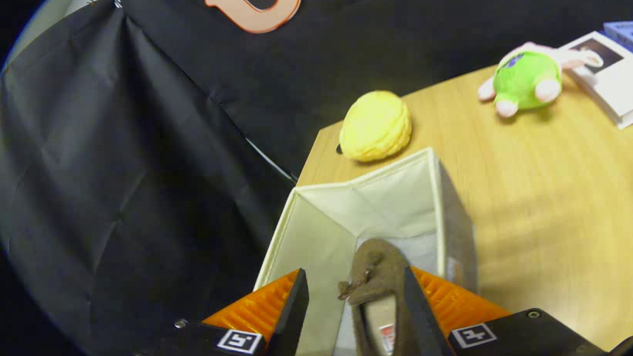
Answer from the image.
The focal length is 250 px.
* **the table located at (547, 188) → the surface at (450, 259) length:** 9.4 in
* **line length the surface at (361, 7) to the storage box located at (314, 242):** 25.7 in
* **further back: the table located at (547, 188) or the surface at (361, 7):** The surface at (361, 7)
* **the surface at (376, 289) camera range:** 12.3 in
